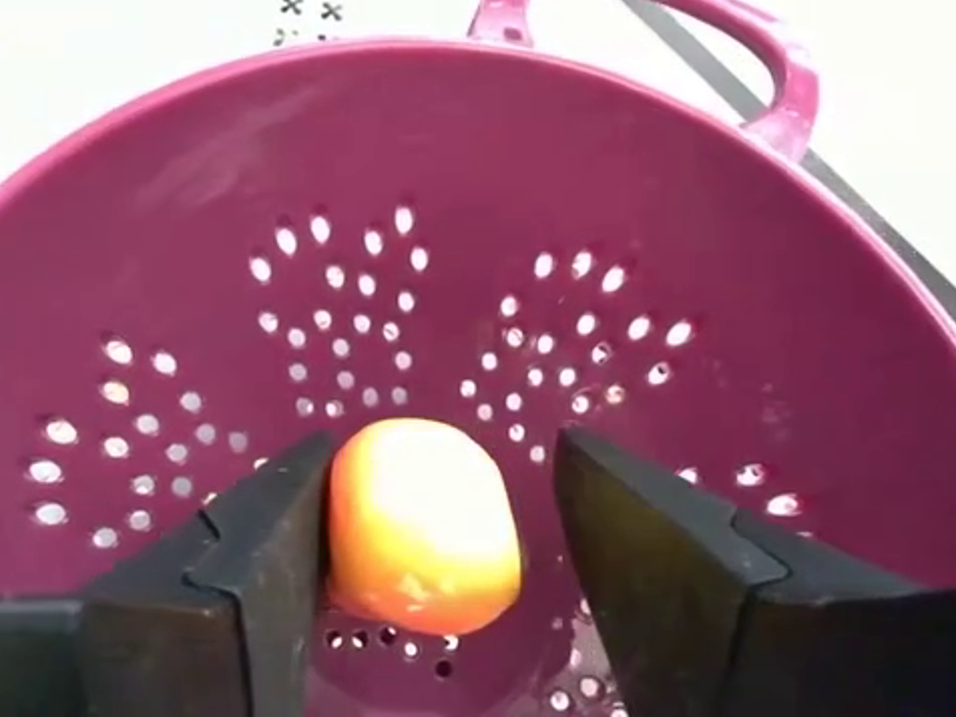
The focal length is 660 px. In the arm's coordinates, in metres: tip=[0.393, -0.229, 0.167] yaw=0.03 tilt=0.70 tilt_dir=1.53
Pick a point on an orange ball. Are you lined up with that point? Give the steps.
Orange ball: at (422, 527)
Spot straight below the gripper: (462, 464)
Offset right in the image ≈ -0.008 m
Offset up in the image ≈ -0.012 m
Image right, in the arm's axes = (cos(yaw), sin(yaw)) = (cos(0.03), sin(0.03)) = (1.000, 0.030)
Image up, in the arm's axes = (-sin(yaw), cos(yaw)) = (-0.030, 1.000)
Move = offset right × image right + offset up × image up = -0.008 × (1.000, 0.030) + (-0.012) × (-0.030, 1.000) = (-0.008, -0.012) m
Goal = tip + move = (0.393, -0.229) + (-0.008, -0.012) = (0.385, -0.241) m
Distance to move = √((-0.008)² + (-0.012)²) = 0.014 m
Lined up (within 0.02 m)? 0.014 < 0.02, so yes
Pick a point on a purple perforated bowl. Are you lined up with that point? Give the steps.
Purple perforated bowl: at (422, 298)
Spot straight below the gripper: (462, 464)
Offset right in the image ≈ -0.006 m
Offset up in the image ≈ 0.032 m
Image right, in the arm's axes = (cos(yaw), sin(yaw)) = (cos(0.03), sin(0.03)) = (1.000, 0.030)
Image up, in the arm's axes = (-sin(yaw), cos(yaw)) = (-0.030, 1.000)
Move = offset right × image right + offset up × image up = -0.006 × (1.000, 0.030) + 0.032 × (-0.030, 1.000) = (-0.007, 0.032) m
Goal = tip + move = (0.393, -0.229) + (-0.007, 0.032) = (0.386, -0.197) m
Distance to move = √((-0.007)² + 0.032²) = 0.033 m
Lined up (within 0.02 m)? 0.033 ≥ 0.02, so no
